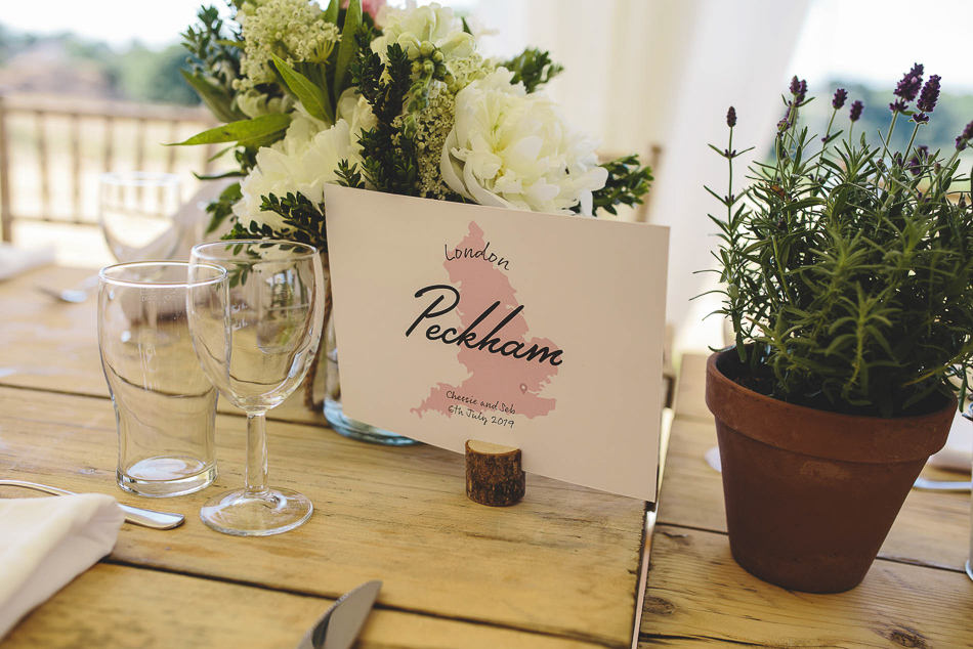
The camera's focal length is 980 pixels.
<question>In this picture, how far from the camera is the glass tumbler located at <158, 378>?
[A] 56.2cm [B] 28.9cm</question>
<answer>[A] 56.2cm</answer>
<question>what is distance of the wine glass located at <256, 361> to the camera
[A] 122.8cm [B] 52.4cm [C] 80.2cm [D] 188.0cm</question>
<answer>[B] 52.4cm</answer>
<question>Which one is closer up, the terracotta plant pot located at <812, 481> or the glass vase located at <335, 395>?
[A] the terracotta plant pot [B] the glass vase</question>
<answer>[A] the terracotta plant pot</answer>
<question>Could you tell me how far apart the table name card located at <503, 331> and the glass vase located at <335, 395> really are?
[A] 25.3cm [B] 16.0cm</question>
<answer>[B] 16.0cm</answer>
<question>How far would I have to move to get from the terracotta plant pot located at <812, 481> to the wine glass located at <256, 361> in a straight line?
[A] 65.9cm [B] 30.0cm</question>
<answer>[B] 30.0cm</answer>
